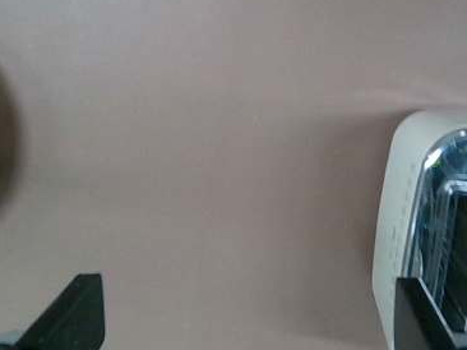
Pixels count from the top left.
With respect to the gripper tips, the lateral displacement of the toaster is 158 millimetres to the right.
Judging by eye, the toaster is 403 millimetres from the camera.
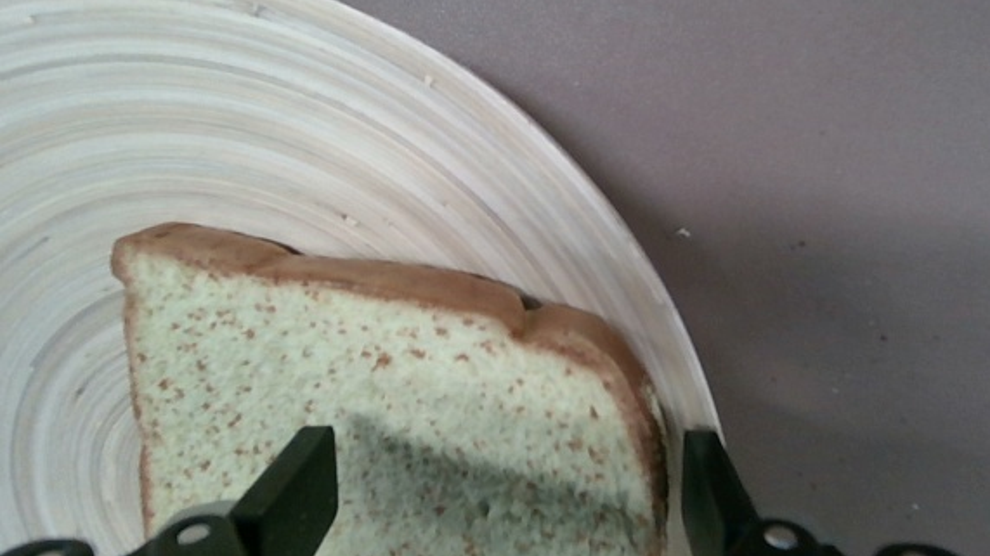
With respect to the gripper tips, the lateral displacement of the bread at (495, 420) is 4 millimetres to the left.
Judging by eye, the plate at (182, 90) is 162 millimetres from the camera.
